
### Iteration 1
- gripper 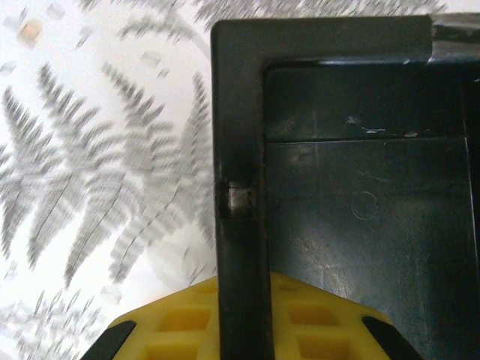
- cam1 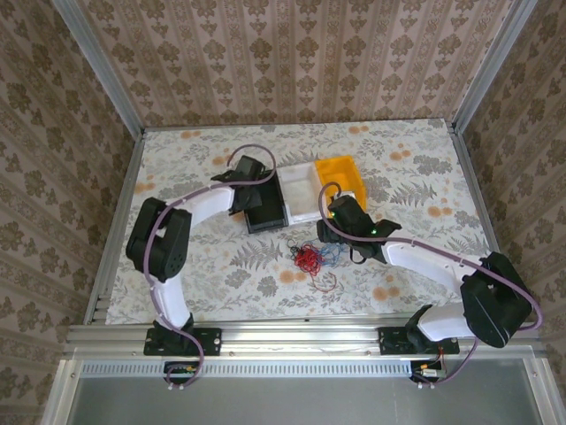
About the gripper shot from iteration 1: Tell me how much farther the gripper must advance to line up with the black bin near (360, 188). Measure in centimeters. 5.1cm.

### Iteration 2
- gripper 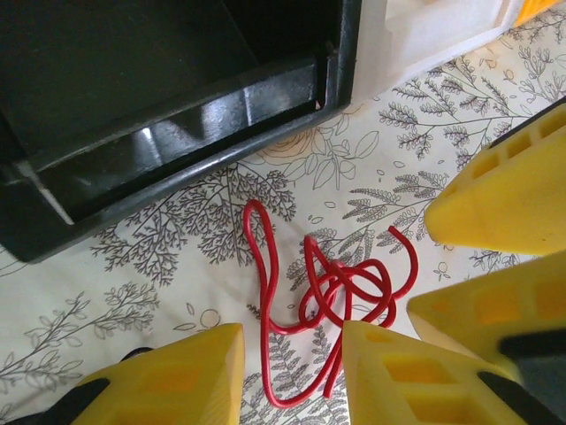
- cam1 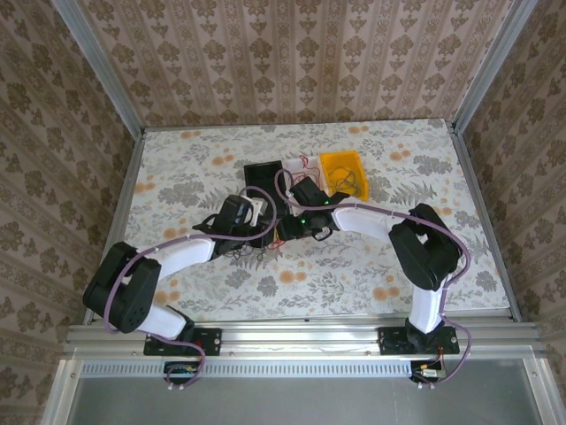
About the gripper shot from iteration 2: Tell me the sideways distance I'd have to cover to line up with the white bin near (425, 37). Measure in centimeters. 5.6cm right.
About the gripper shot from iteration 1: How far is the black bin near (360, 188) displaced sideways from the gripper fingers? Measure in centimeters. 5.3cm right.
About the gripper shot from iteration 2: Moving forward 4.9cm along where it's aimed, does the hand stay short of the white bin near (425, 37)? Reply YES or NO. YES.
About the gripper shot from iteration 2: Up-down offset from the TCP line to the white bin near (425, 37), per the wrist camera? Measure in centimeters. 7.6cm up.
